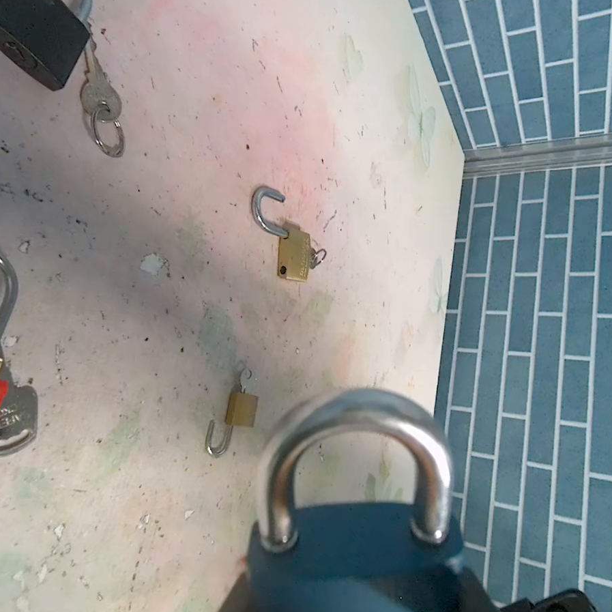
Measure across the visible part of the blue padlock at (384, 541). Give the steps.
Real size ≈ 3.6 cm
Endpoints: (250, 541), (462, 541)
Size in the image = 462 − 250 = 212 px
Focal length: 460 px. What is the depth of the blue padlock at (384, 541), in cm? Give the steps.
Depth = focal length × real size ÷ size in the image = 460 × 3.6 ÷ 212 = 7.8 cm
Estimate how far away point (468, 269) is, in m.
0.803
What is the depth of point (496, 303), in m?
0.765
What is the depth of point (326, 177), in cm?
38.9
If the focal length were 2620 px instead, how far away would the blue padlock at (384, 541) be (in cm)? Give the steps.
Depth = focal length × real size ÷ size in the image = 2620 × 3.6 ÷ 212 = 44.5 cm
